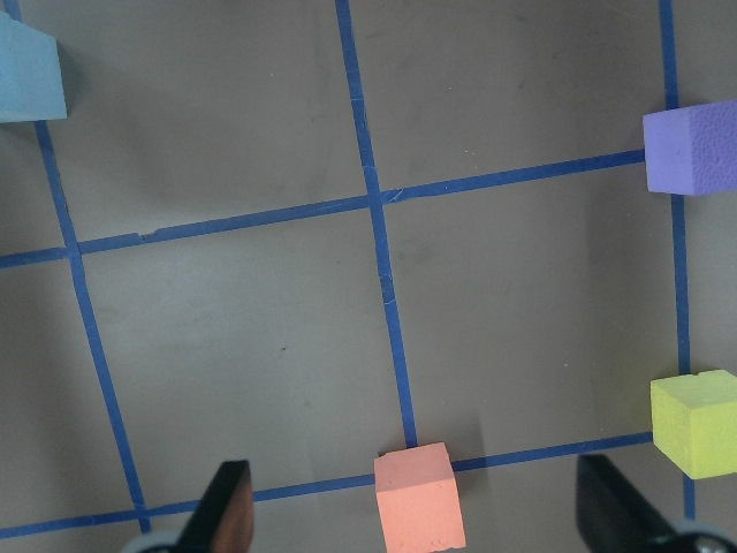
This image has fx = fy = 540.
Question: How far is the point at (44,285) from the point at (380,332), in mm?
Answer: 275 millimeters

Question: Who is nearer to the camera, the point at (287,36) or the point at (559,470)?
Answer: The point at (287,36)

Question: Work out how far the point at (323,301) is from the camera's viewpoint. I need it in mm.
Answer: 434 millimeters

